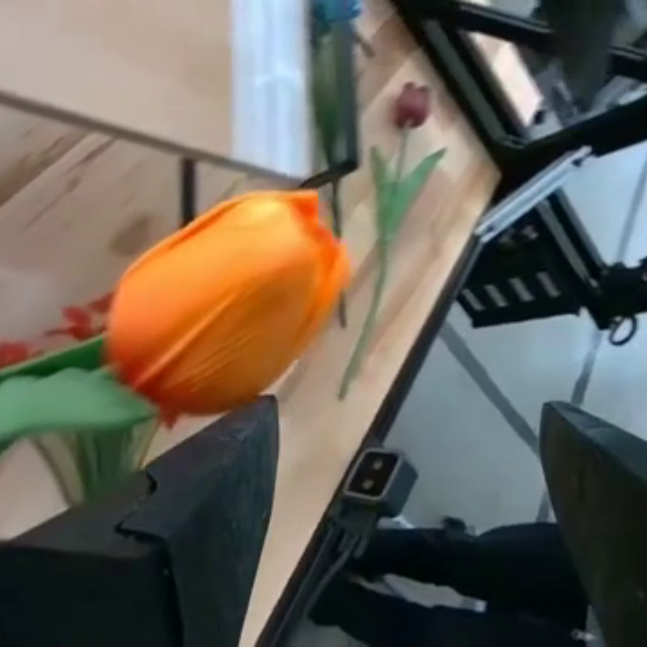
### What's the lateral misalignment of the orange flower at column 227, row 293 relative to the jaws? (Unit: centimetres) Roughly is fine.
3 centimeters left

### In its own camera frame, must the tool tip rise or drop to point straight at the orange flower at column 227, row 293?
Up

